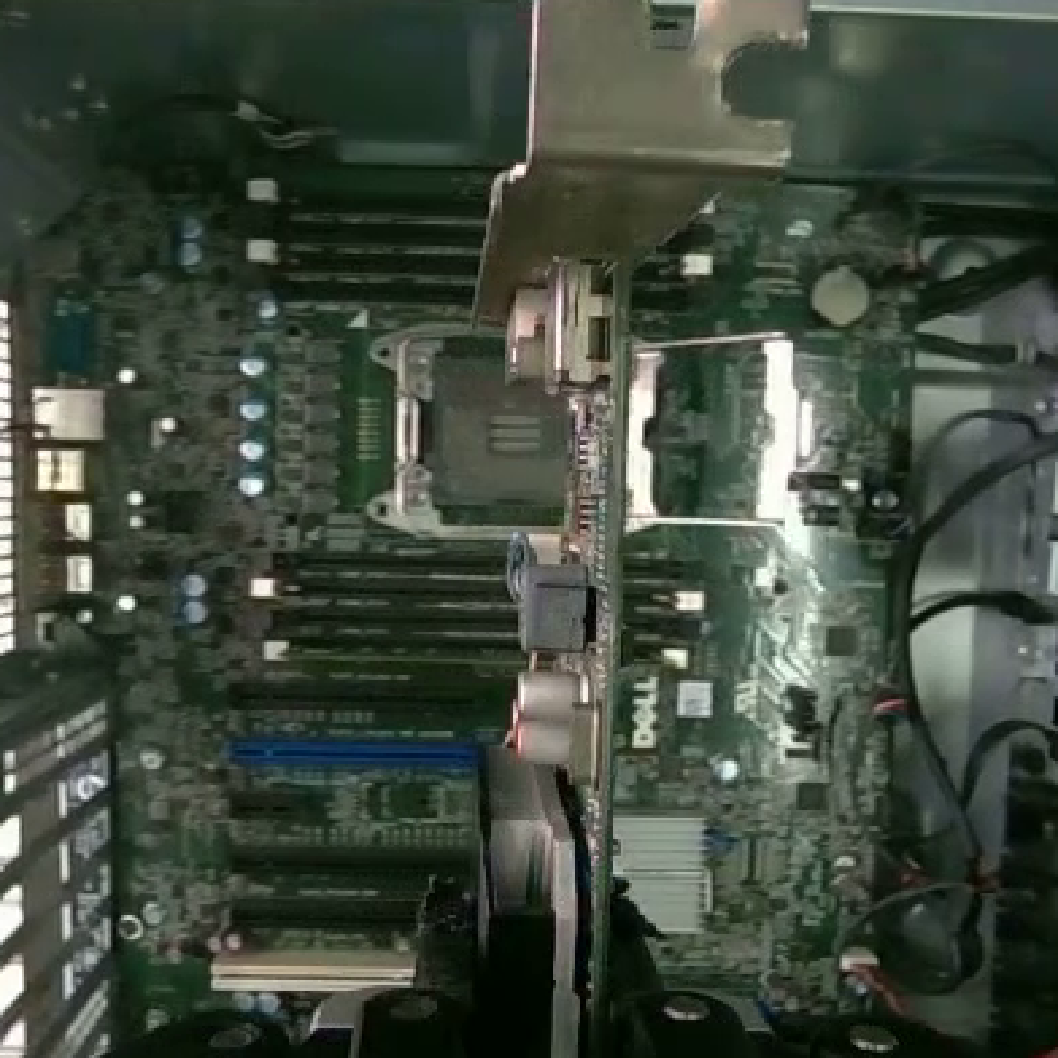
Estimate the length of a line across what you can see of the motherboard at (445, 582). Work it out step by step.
True span ≈ 29.9 cm
Endpoints: (37, 595), (884, 569)
Span in the image = √((884 - 37)² + (595 - 569)²) = 847 px
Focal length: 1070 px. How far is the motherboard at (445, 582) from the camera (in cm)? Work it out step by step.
Distance from the camera = focal length · true span / span in the image = 1070 · 29.9 / 847 = 37.8 cm
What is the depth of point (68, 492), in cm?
35.8
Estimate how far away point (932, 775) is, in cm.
39.4
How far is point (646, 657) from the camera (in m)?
0.38
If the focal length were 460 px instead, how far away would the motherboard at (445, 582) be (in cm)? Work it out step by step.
Distance from the camera = focal length · true span / span in the image = 460 · 29.9 / 847 = 16.2 cm
